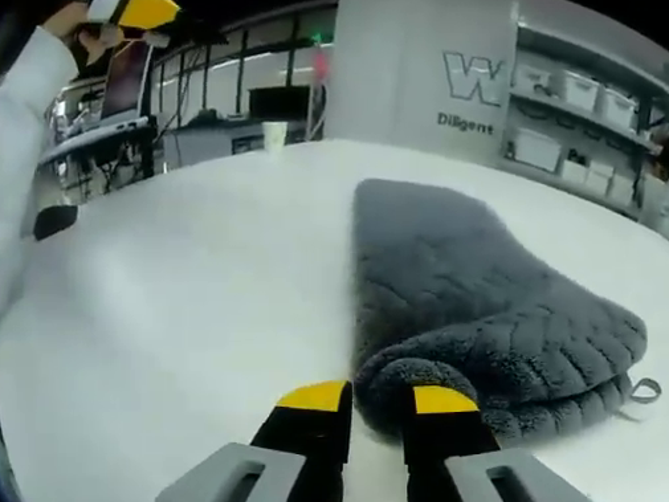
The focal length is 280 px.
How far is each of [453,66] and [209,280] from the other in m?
2.73

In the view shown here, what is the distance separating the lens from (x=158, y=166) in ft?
9.01

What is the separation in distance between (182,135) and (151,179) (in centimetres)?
212.2

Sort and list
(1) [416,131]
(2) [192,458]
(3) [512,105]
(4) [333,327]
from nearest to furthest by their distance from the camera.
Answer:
(2) [192,458], (4) [333,327], (3) [512,105], (1) [416,131]

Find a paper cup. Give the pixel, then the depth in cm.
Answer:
(274,137), 71.2 cm

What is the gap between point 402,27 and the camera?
6.292 feet

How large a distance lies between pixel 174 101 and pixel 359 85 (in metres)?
4.47

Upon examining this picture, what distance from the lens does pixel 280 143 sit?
0.73 m

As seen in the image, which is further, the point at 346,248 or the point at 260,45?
the point at 260,45

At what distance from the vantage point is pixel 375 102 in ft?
7.71

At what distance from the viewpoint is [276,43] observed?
3149 millimetres

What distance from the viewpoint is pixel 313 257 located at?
0.803 ft

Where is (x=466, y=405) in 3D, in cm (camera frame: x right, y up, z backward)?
(4.2, -5.1, -7.3)

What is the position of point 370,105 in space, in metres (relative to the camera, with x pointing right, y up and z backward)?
(0.304, 1.382, -2.377)

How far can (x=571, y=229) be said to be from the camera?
14.65 inches

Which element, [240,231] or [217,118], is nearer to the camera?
[240,231]

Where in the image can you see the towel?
(486, 296)

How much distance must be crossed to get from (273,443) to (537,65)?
9.489ft

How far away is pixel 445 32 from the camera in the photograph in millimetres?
1843
